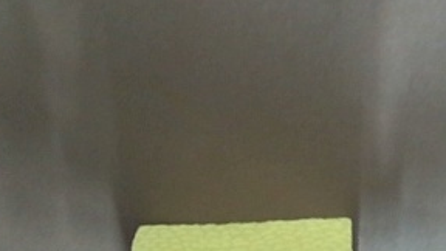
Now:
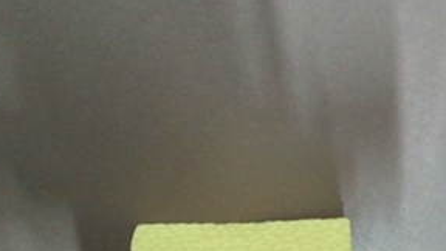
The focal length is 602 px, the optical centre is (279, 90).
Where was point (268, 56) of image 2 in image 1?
[378, 191]
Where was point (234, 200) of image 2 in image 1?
out of view
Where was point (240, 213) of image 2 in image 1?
out of view
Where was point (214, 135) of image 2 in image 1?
out of view
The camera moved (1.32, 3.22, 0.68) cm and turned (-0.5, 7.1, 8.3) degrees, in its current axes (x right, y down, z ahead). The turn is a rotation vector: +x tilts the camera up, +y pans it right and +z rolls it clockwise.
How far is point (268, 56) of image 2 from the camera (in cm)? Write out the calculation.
In image 1: (378, 191)
Lens distortion: small
Corrected for the turn = (378, 191) rotated by (0.5, -7.1, -8.3) degrees = (316, 174)
Parallax in y = 174 − 56 = 118 px
Pixels from centre = 174 − 90 = 84 px
Depth = (focal length × move down − pixels from centre × move ahead) ÷ parallax = (602 × 3.22 − 84 × 0.68) ÷ 118 = (1938.44 − 57.12) ÷ 118 = 1881.32 ÷ 118 = 15.9 cm
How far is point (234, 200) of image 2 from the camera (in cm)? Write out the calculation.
In image 1: out of view, so can't triangulate
Depth ≈ 16.7 cm
